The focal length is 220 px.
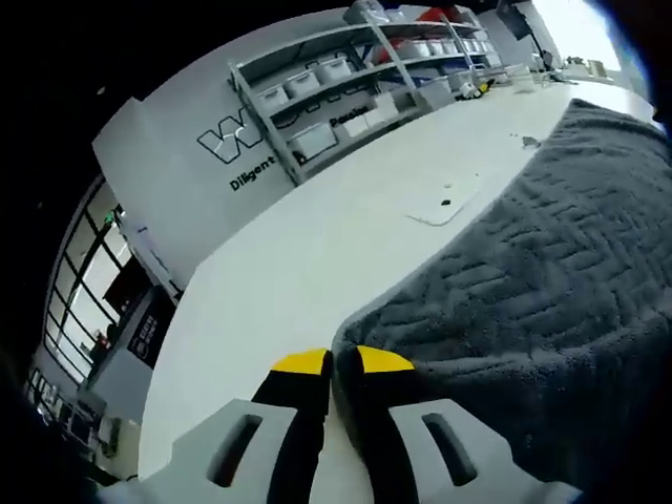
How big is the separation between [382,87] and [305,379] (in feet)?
10.24

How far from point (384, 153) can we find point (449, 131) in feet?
0.57

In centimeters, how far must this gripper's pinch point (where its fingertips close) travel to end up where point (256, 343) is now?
10.0

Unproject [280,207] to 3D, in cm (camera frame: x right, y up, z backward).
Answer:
(-16.7, 12.5, -60.4)

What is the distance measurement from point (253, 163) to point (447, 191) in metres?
2.31

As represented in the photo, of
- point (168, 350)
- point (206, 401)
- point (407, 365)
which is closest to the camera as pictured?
point (407, 365)

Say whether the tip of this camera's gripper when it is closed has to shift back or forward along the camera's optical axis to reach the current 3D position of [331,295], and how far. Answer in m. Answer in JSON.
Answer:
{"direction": "forward", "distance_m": 0.062}

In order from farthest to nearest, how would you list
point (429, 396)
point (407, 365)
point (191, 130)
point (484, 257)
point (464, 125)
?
point (191, 130), point (464, 125), point (484, 257), point (407, 365), point (429, 396)

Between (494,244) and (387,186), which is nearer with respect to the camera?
(494,244)

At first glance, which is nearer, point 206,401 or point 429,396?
point 429,396

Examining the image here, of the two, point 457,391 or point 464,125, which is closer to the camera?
point 457,391

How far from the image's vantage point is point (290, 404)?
2.49 inches

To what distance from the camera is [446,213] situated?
19.1 cm

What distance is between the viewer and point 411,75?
7.740ft

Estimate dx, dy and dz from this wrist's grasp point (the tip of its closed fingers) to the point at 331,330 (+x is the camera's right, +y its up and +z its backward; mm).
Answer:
(-4, -6, -30)

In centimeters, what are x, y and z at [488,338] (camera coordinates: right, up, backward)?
(6.8, -4.0, -8.1)

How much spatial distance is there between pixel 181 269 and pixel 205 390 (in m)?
2.38

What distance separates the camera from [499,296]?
3.63 inches

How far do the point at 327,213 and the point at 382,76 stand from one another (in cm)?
291.1

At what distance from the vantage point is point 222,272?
42.1 centimetres

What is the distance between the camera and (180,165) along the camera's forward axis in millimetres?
1747

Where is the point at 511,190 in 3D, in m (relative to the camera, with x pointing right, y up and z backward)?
(0.147, 0.052, -0.144)

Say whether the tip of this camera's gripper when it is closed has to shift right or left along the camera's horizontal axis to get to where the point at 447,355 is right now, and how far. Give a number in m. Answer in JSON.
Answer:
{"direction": "right", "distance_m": 0.052}

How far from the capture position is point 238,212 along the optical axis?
2.17 m

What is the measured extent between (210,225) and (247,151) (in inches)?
34.00

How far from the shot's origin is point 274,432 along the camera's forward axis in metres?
0.05

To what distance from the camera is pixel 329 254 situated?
0.801ft
